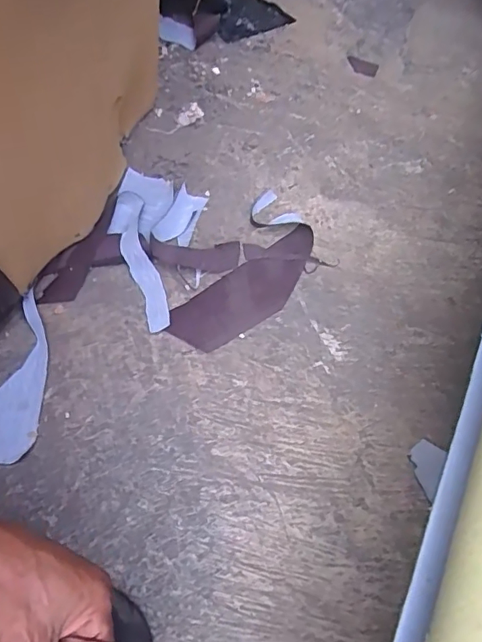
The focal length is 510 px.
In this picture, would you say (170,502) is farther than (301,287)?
No

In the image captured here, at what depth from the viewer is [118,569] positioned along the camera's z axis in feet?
1.550

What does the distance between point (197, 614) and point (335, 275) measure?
0.390 m

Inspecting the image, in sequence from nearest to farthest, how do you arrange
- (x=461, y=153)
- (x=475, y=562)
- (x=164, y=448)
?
1. (x=475, y=562)
2. (x=164, y=448)
3. (x=461, y=153)

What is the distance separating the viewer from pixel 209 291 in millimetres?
605

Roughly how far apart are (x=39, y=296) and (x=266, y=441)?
30.4 cm

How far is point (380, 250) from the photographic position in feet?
2.124

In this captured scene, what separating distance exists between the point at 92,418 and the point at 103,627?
25.2 centimetres

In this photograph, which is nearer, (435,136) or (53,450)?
(53,450)

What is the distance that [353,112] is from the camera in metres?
0.746

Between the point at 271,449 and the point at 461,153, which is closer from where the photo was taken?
the point at 271,449

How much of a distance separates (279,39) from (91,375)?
0.609m

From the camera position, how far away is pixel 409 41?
2.689ft

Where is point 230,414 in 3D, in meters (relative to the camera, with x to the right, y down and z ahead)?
(-0.011, 0.099, 0.542)

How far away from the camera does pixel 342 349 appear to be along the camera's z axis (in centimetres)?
58.4

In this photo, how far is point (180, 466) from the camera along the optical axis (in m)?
0.517

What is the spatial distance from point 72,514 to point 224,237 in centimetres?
35.5

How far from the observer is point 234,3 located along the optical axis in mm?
819

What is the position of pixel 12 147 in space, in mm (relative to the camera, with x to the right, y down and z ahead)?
(-181, -137, 405)

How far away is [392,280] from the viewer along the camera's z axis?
2.062 feet

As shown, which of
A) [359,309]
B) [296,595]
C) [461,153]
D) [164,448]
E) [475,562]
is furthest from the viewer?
[461,153]

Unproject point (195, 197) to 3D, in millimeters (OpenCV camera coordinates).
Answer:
(-58, -160, 660)

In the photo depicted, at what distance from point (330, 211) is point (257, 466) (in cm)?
34.1
